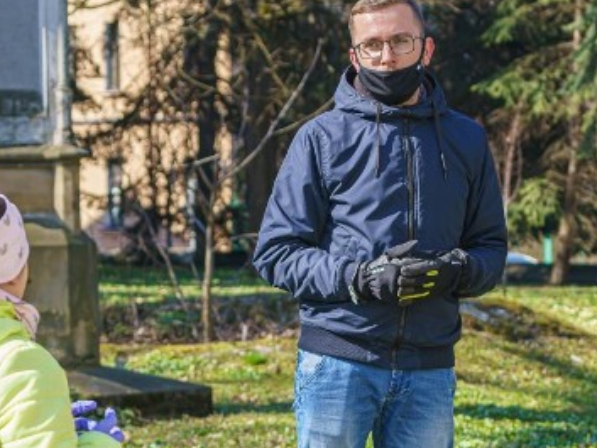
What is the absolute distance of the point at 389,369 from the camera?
514 cm

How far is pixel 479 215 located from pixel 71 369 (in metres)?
8.01

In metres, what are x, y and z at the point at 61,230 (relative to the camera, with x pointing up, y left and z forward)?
(-0.05, 1.78, 12.88)

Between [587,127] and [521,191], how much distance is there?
213 cm

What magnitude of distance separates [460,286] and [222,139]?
96.7 feet

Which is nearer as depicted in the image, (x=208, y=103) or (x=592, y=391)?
(x=592, y=391)

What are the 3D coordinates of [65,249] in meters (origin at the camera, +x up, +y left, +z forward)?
(-0.19, 1.74, 12.76)

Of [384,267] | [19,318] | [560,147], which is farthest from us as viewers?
[560,147]

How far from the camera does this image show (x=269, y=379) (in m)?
14.7

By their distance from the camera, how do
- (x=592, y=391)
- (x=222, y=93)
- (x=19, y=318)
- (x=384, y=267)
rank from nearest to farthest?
(x=19, y=318) → (x=384, y=267) → (x=592, y=391) → (x=222, y=93)

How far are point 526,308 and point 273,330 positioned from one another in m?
3.27

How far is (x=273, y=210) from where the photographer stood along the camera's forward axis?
208 inches

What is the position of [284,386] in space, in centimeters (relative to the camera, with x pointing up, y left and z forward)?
(-137, 11, 1447)

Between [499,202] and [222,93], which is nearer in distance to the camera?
[499,202]

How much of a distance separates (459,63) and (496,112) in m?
2.23

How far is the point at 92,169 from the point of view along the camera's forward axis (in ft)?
126

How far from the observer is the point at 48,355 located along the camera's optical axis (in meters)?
3.49

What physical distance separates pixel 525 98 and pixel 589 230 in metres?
3.68

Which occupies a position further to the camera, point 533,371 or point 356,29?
point 533,371

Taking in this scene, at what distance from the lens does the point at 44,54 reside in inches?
514

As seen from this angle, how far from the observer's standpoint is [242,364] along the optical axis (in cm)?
1525

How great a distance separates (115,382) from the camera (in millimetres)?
12733

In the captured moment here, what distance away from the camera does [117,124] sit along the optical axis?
1131 inches
